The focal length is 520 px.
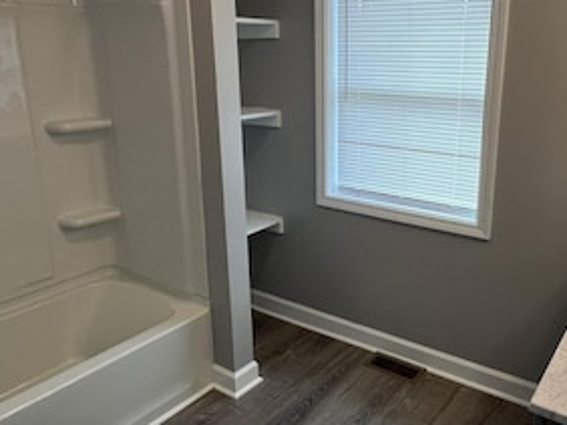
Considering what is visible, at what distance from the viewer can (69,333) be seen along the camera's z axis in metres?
2.64

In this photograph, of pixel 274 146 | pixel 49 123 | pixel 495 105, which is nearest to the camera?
pixel 495 105

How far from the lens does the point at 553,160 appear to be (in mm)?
1974

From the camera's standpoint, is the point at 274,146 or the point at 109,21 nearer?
the point at 109,21

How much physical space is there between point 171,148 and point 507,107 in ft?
4.64

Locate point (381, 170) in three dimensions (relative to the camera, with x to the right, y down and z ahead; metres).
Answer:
(0.51, -0.22, 2.60)

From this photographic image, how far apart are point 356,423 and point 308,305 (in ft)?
2.84

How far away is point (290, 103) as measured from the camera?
9.05 feet

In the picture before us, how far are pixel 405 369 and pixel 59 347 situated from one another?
5.50ft

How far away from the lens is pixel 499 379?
2342 mm

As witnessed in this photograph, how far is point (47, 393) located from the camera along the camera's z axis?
193 cm

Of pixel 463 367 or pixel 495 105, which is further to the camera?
pixel 463 367

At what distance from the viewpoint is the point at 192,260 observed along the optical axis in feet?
7.97

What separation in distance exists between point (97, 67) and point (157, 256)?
3.05 feet

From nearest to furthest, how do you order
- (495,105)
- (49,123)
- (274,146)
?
(495,105), (49,123), (274,146)

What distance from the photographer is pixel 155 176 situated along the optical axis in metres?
2.42

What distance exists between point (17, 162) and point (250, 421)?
1.51 metres

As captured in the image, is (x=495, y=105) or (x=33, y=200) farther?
(x=33, y=200)

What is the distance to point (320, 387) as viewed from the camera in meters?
2.48

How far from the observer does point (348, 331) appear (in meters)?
2.85

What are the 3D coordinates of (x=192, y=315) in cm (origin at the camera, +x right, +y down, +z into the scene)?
(-39, 46, 240)

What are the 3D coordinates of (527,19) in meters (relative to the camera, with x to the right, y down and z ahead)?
(0.95, -0.75, 1.92)

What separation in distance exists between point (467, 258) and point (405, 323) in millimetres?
505
